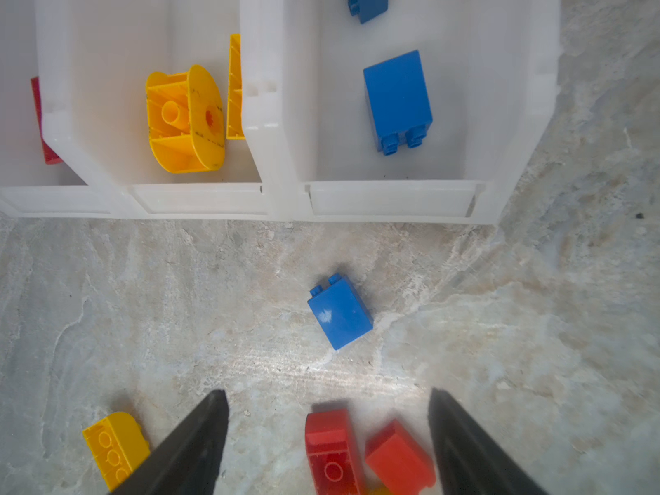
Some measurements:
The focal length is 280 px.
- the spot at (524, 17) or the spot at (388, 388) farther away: The spot at (388, 388)
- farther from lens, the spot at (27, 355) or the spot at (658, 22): The spot at (27, 355)
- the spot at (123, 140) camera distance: 189 mm
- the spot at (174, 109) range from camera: 180 mm
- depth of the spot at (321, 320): 196 mm
